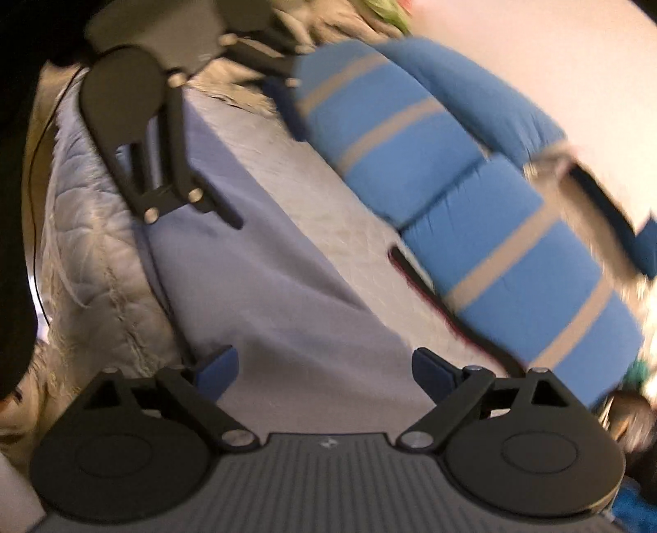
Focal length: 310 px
Compare the depth of the point at 175,403 and the cream quilted bedspread at 95,254. Which is farther? Use a full sentence. Answer: Measured from the camera, the farther of the point at 175,403 and the cream quilted bedspread at 95,254 is the cream quilted bedspread at 95,254.
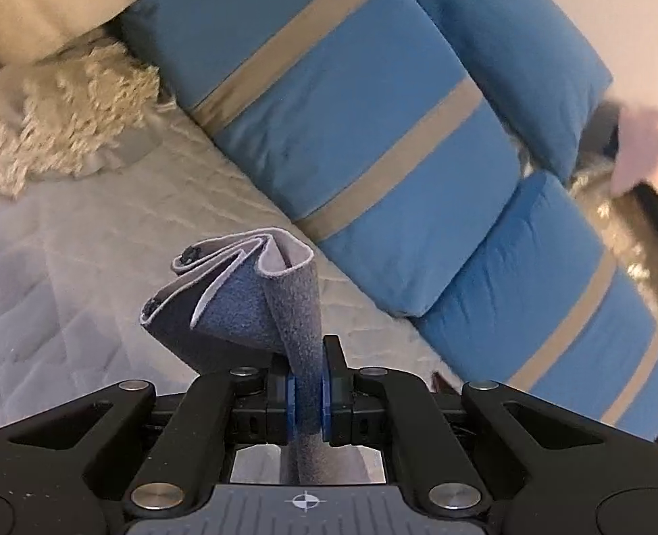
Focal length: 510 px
Compare the depth of the point at 84,73 and the grey garment at 242,303. Which is farther? Use a full sentence. Answer: Measured from the camera, the farther of the point at 84,73 and the grey garment at 242,303 is the point at 84,73.
